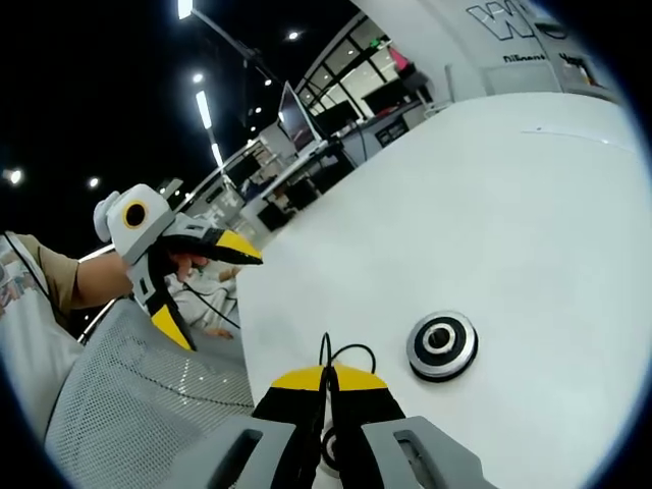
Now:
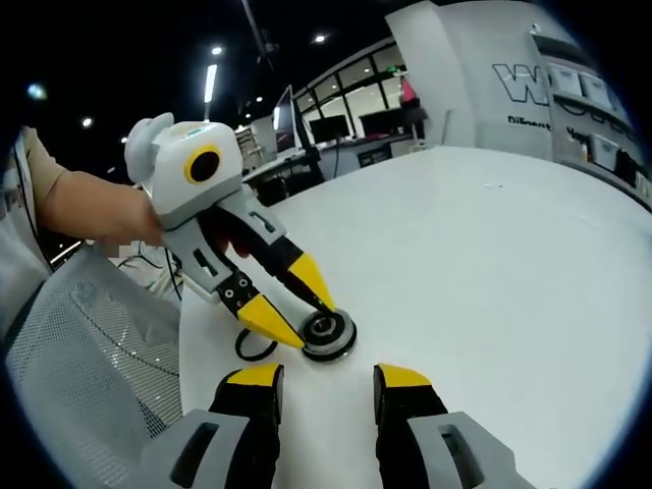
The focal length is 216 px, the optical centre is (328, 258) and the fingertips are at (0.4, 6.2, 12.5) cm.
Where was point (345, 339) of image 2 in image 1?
[469, 353]
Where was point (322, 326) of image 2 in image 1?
[437, 340]
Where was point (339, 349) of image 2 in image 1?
[462, 366]
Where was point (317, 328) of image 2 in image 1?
[432, 343]
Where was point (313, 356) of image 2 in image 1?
[429, 378]
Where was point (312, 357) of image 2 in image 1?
[428, 378]
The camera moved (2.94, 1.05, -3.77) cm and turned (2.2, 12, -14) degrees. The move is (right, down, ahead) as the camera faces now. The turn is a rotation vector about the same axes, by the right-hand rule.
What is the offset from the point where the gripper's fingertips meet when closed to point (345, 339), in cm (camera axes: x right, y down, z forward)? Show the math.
Match in image 1: (469, 353)
Lens distortion: too large to triangulate
Estimated depth ~ 13.8 cm
Right of the camera ~ 1.2 cm
Down from the camera ~ 5.5 cm
From the fingertips = (right, down, depth) - fingertips = (1.2, 5.5, 13.8) - (0.4, 6.2, 12.5) = (0.8, -0.7, 1.3) cm
Would the fingertips close on that exact spot? maybe
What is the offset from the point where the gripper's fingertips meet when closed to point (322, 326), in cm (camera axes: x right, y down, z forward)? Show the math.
Match in image 1: (437, 340)
Lens distortion: too large to triangulate
Estimated depth ~ 15.1 cm
Right of the camera = (x - centre x) * depth / focal length = (322 - 328) * 15.1 / 216 = -0.4 cm
Down from the camera = (y - centre y) * depth / focal length = (326 - 258) * 15.1 / 216 = 4.8 cm
From the fingertips = (right, down, depth) - fingertips = (-0.4, 4.8, 15.1) - (0.4, 6.2, 12.5) = (-0.8, -1.4, 2.6) cm
Would the fingertips close on that exact spot? no
